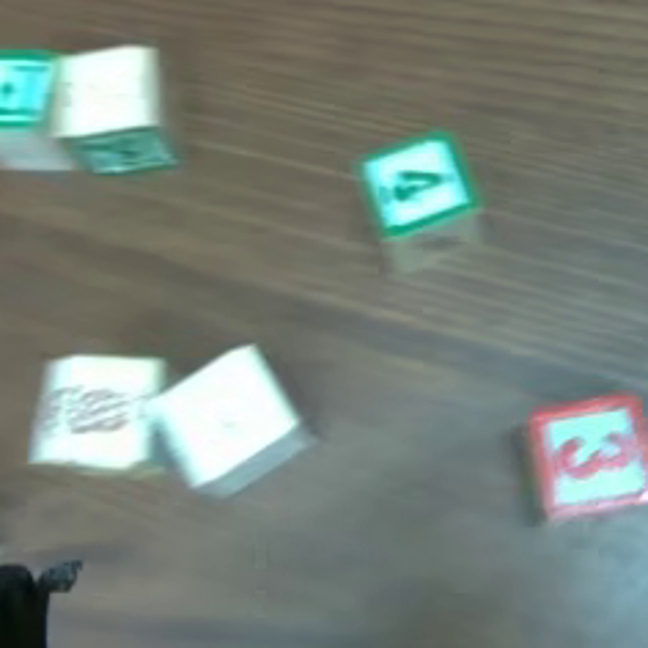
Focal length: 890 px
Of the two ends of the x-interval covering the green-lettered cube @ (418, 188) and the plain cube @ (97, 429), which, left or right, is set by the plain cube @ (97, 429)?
left
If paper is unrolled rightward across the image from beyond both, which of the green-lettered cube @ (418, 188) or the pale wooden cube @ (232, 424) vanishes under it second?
the green-lettered cube
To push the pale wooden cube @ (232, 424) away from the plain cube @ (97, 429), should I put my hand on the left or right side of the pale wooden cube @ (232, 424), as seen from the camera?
left
